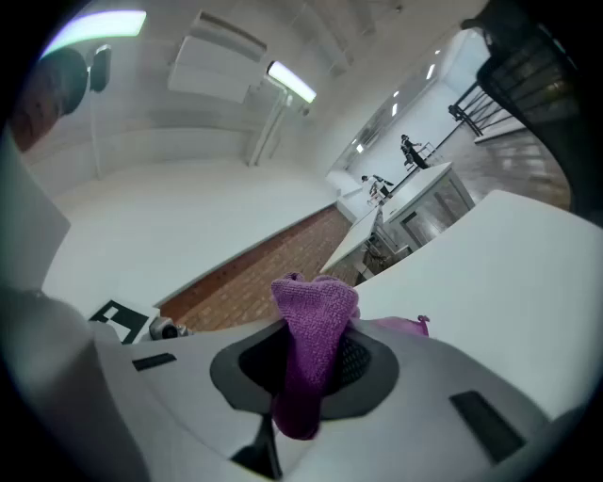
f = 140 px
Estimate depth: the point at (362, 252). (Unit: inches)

about 44.4 in

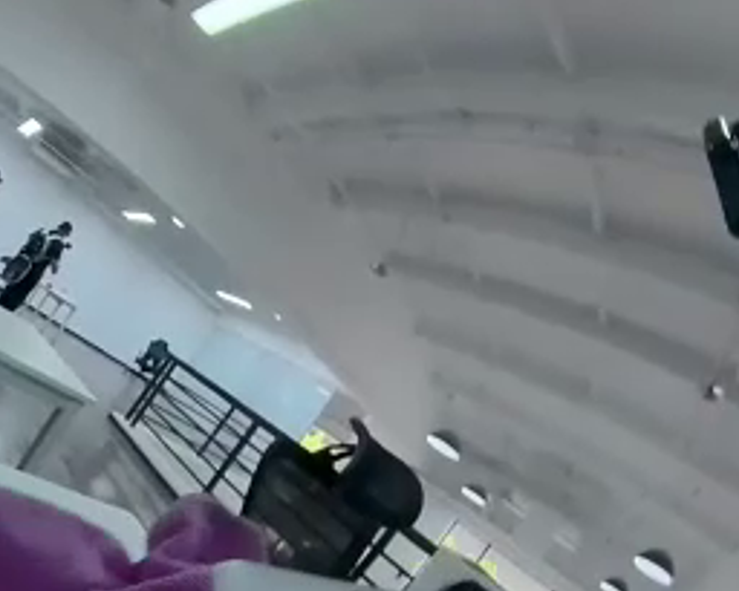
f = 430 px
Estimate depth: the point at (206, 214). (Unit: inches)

about 156.3 in

